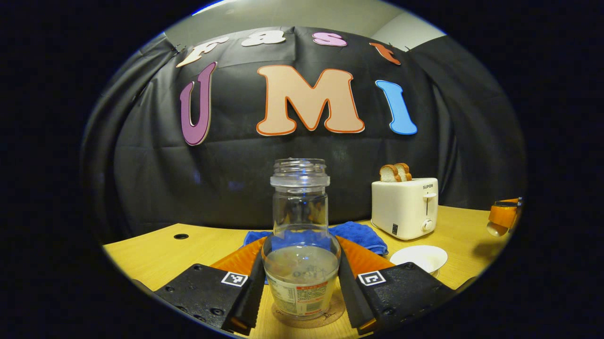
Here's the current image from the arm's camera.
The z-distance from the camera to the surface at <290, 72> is 40.9cm.
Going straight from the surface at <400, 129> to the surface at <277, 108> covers 45.2cm.
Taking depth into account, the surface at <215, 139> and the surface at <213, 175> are 13.0cm apart.
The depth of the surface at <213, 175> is 42.5cm.
